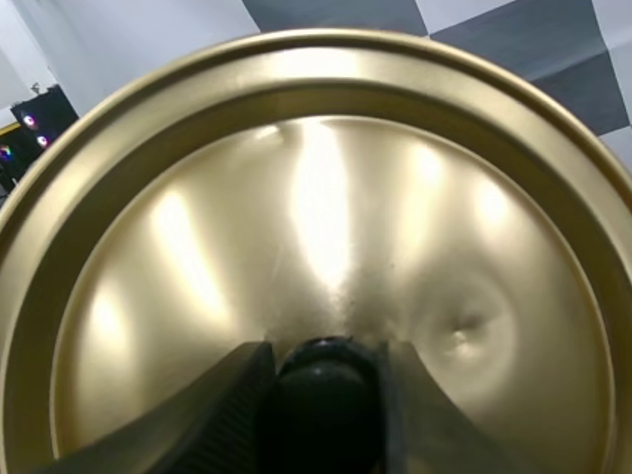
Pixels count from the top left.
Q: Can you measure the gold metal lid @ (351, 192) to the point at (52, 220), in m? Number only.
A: 0.074
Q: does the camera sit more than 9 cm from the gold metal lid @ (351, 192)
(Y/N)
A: Y
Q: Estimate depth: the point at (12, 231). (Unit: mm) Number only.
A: 153
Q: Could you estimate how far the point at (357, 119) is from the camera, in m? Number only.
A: 0.153
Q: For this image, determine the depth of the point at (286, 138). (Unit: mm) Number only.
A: 154
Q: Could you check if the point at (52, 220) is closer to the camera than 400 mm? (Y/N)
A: Y
